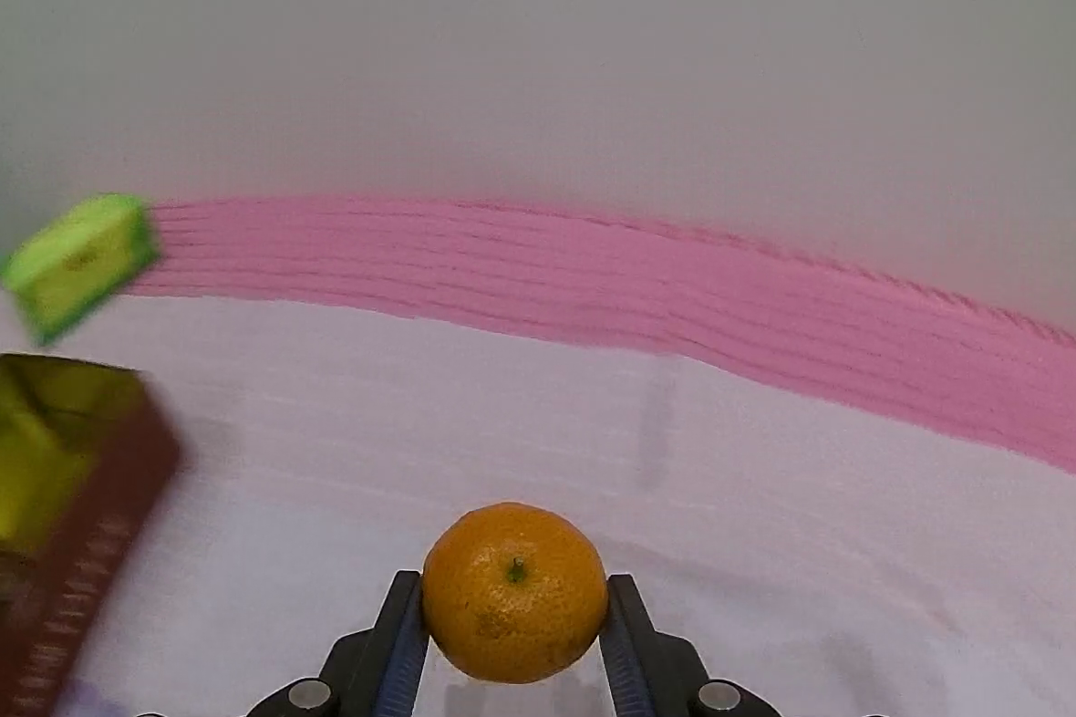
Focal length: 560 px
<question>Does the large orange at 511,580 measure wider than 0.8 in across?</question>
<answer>Yes</answer>
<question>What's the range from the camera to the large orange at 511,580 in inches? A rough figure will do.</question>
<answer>It's roughly 4 in from the lens.</answer>
